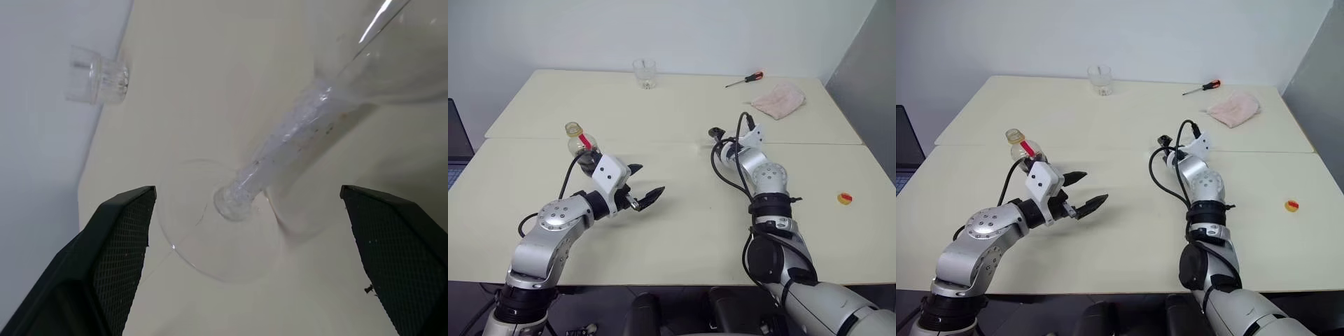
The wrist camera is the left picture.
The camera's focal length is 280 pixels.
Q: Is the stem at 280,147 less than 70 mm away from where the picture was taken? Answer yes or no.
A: No
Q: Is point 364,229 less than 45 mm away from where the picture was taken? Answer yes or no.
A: No
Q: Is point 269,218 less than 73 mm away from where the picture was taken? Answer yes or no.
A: No
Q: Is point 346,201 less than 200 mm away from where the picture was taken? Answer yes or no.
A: Yes
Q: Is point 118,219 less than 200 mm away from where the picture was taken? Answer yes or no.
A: Yes
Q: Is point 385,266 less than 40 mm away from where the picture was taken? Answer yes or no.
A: No
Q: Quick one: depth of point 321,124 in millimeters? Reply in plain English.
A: Depth: 126 mm.
